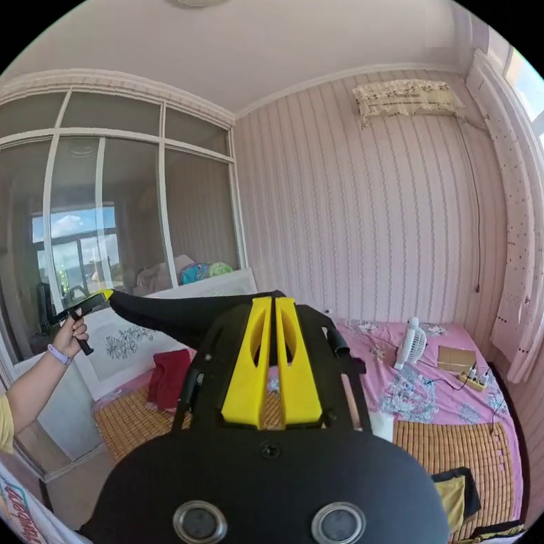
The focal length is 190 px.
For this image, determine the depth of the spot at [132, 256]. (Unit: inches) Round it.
55 inches.

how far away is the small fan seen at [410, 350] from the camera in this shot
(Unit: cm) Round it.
92 centimeters.

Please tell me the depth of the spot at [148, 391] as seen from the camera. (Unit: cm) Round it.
91 centimeters.

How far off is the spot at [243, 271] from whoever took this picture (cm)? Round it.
215 centimeters.

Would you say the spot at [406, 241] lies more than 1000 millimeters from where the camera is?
Yep.

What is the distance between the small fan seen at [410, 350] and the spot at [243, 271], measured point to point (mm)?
1744 millimeters.

